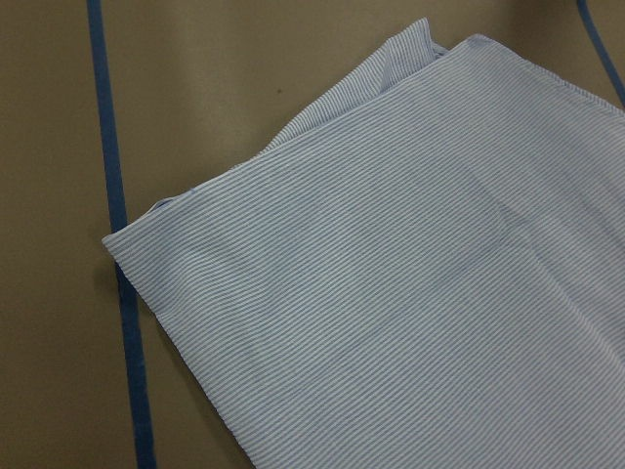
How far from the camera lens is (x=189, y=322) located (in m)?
0.264

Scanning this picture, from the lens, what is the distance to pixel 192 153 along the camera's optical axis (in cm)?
30.3

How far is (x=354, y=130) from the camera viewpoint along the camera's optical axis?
1.045 feet

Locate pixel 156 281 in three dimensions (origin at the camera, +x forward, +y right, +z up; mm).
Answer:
(267, -92, -26)

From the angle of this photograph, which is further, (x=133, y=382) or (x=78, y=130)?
(x=78, y=130)

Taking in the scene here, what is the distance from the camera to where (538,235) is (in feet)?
1.026

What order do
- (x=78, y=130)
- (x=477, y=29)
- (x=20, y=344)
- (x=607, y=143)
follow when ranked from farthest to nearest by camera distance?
(x=477, y=29), (x=607, y=143), (x=78, y=130), (x=20, y=344)

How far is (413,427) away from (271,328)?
9.8cm

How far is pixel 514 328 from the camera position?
28.5 cm

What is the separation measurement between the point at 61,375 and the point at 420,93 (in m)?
0.299

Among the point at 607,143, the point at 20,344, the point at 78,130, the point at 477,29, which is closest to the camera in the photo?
the point at 20,344

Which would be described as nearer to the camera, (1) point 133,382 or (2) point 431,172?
(1) point 133,382

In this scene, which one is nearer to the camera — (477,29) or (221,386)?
(221,386)

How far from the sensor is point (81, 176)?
0.947 feet

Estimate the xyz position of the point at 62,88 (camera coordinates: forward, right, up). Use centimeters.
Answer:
(30.7, -17.0, 10.1)

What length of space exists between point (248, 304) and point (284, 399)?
5.7 centimetres

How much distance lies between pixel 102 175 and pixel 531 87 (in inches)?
12.61

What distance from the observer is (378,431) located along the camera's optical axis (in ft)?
0.832

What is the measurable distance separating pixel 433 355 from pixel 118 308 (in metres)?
0.187

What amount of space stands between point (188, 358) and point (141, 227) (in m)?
0.080

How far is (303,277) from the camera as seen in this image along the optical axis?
0.278 m

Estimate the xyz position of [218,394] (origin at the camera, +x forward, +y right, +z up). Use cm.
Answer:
(25.5, -5.3, -8.8)

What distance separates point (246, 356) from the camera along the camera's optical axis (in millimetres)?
260
